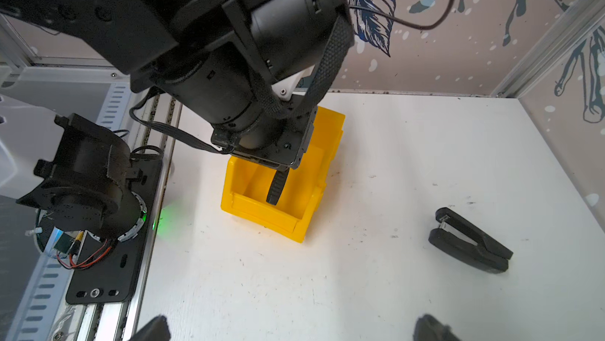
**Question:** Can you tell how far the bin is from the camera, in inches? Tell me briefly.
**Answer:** It's about 13.0 inches away.

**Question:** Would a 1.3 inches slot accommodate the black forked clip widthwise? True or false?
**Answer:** false

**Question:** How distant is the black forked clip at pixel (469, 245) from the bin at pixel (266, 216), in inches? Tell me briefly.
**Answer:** About 11.2 inches.

